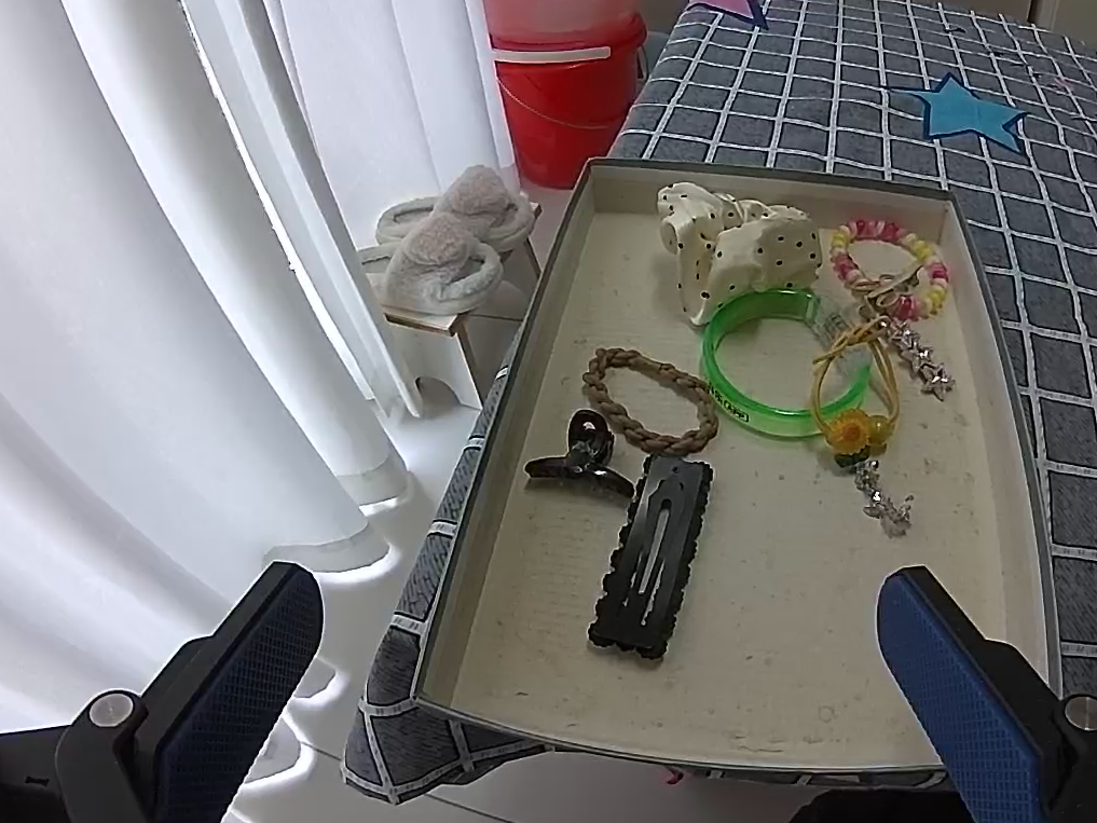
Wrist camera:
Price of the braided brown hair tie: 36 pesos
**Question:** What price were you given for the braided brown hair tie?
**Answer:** The braided brown hair tie costs 36 pesos.

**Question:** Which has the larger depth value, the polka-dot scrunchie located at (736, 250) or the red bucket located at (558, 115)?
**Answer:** red bucket

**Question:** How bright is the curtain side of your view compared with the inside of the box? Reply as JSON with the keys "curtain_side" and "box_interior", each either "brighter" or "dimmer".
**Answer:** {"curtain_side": "brighter", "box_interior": "dimmer"}

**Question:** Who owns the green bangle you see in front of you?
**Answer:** Can't tell from the photo.

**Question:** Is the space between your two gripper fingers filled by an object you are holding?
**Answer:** No, your gripper fingers are open and not holding anything.

